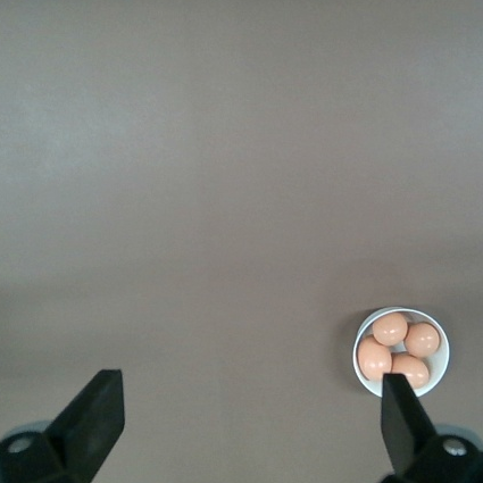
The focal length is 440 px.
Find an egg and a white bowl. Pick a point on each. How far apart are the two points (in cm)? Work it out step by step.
Egg: at (372, 356), depth ≈ 54.1 cm
White bowl: at (438, 361), depth ≈ 55.4 cm
Offset across the image ≈ 8.7 cm
Depth offset = 55.4 - 54.1 = 1.3 cm
Straight-line distance = √(offset across the image² + depth offset²) = √(8.7² + 1.3²) = 8.8 cm
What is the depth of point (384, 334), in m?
0.533
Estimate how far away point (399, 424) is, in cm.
12.4
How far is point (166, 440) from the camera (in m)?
0.602
